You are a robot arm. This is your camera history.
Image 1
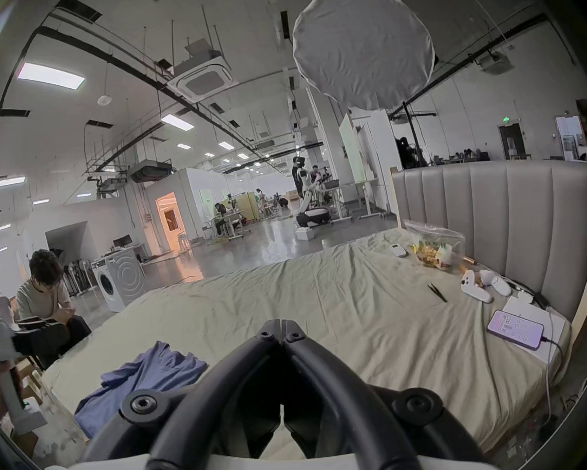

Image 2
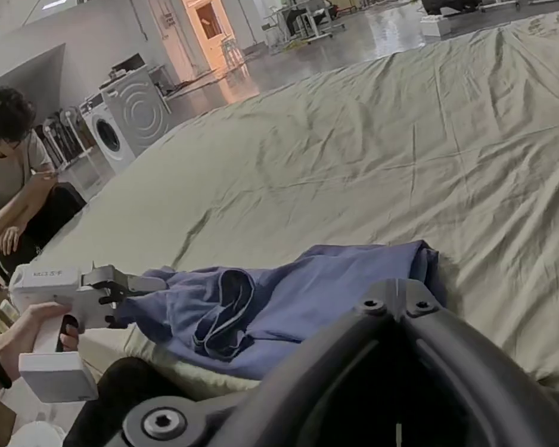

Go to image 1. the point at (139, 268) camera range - 2.40 meters
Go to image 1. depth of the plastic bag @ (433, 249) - 0.59 meters
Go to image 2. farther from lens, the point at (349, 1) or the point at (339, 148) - the point at (349, 1)
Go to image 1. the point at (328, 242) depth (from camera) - 3.01 meters
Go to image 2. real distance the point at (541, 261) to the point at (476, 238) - 0.08 meters
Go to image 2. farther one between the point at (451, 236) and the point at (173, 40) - the point at (173, 40)
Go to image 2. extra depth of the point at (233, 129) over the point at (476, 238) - 0.77 meters
